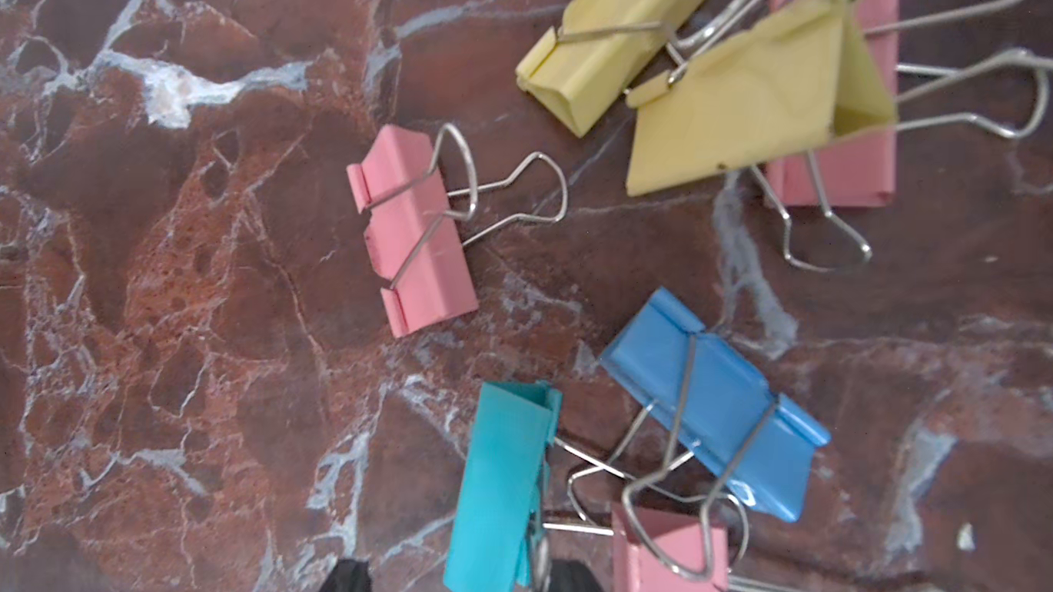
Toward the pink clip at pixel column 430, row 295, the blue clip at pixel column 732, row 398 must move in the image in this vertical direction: up.
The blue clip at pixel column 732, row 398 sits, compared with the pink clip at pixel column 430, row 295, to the right in the photo.
